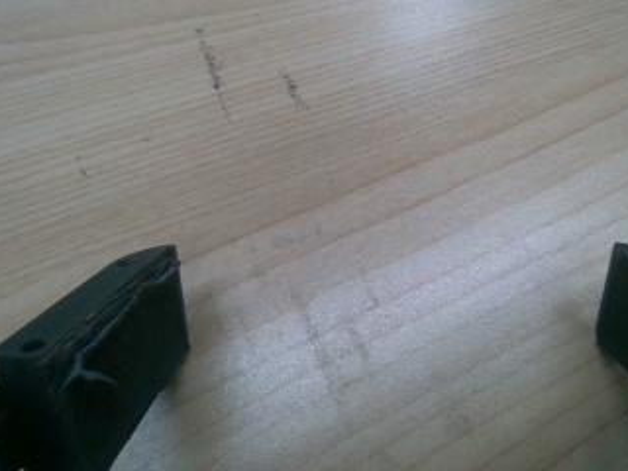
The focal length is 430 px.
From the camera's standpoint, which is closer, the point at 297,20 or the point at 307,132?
the point at 307,132

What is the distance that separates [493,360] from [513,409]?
0.035 ft

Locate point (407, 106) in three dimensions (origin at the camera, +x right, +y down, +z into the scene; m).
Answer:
(0.028, -0.038, 0.125)

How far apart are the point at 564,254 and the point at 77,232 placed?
0.405ft

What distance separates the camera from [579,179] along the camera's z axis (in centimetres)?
11.0

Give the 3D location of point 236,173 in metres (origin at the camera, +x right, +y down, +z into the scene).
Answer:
(-0.021, -0.017, 0.118)

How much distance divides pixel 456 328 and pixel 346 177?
0.158 ft

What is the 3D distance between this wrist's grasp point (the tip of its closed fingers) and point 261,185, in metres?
0.038

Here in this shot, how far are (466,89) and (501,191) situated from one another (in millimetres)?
37

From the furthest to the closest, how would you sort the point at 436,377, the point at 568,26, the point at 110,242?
1. the point at 568,26
2. the point at 110,242
3. the point at 436,377

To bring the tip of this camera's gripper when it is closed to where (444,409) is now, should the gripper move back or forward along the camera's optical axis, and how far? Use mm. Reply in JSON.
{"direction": "back", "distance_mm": 25}

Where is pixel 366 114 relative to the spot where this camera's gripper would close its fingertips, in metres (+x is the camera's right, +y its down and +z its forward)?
(-0.003, -0.043, 0.012)

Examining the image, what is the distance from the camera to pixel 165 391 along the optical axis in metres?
0.094

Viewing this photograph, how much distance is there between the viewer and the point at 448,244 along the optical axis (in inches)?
4.11

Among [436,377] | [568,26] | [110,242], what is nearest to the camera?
[436,377]

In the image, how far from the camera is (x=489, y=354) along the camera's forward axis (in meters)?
0.092

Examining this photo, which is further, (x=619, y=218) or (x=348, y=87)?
(x=348, y=87)

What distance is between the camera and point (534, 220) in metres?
0.106

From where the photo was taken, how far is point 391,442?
0.086 m

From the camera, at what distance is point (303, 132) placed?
12.3cm

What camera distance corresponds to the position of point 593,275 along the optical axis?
0.098 meters

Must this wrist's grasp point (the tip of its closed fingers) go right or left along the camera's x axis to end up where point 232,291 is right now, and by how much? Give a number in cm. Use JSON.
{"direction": "left", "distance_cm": 3.7}

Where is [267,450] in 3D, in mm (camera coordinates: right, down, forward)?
(-9, 44, 87)

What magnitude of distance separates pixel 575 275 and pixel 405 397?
5.1cm

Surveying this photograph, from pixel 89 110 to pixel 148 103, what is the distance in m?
0.018

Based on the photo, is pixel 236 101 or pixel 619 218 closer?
pixel 619 218

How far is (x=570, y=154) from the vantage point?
0.114 metres
